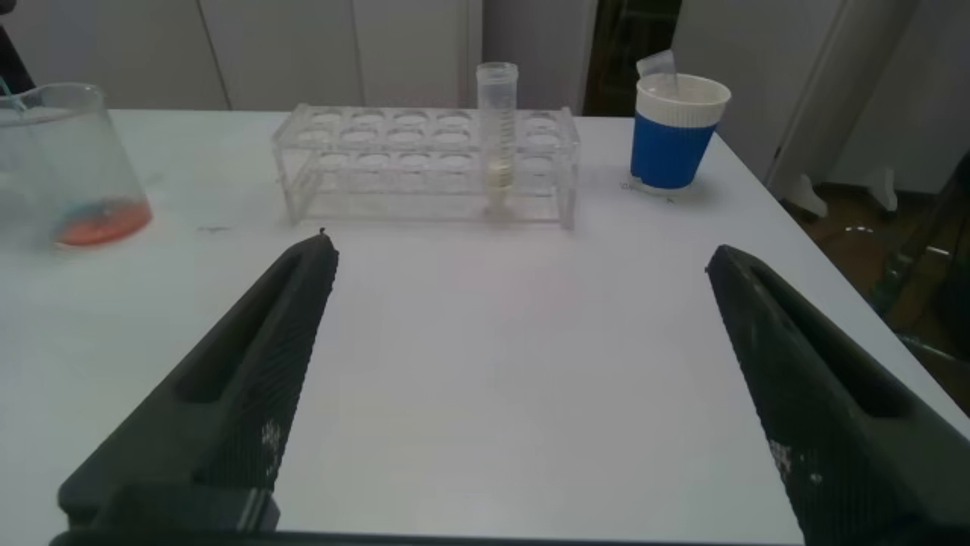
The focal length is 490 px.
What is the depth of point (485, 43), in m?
1.195
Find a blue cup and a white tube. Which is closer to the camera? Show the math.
Blue cup: pixel (678, 135), depth ≈ 41.5 cm
White tube: pixel (497, 129), depth ≈ 37.7 cm
Depths: 37.7 < 41.5
Closer: white tube
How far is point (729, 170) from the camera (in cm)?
49.7
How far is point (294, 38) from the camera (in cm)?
127.5
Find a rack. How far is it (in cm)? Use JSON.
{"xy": [425, 160], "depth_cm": 39.6}
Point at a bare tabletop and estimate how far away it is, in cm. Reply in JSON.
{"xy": [516, 304], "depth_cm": 34.2}
